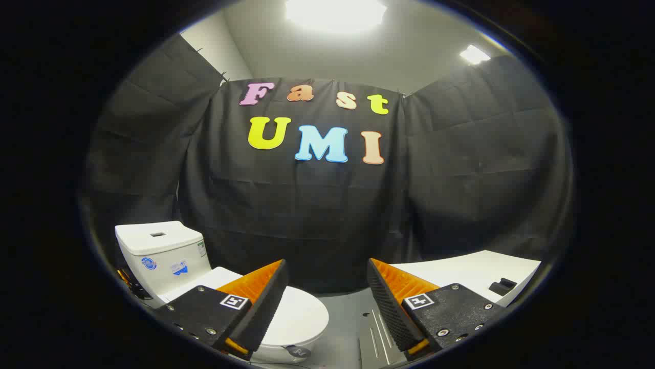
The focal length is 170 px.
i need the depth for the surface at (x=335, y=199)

1.03 meters

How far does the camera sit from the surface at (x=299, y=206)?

0.99 meters

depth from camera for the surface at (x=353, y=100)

1.17 meters

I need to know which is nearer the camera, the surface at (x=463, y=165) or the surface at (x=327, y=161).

The surface at (x=463, y=165)

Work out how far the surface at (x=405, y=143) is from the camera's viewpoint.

1.13 meters

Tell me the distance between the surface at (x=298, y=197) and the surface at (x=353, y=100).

0.98 meters

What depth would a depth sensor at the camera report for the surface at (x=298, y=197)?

0.99 meters

